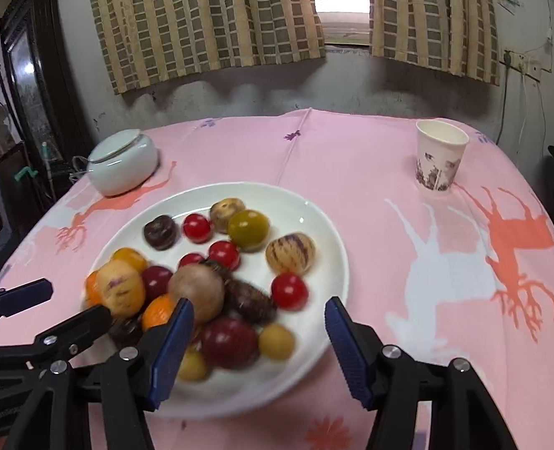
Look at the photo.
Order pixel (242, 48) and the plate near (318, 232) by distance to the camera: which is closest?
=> the plate near (318, 232)
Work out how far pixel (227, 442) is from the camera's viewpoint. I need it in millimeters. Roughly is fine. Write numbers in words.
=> one hundred twenty-nine millimetres
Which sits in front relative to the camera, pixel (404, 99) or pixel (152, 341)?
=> pixel (152, 341)
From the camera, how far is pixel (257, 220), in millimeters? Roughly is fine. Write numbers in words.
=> two hundred thirty-nine millimetres
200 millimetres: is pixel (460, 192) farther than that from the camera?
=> yep
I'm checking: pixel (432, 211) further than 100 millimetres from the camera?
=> yep
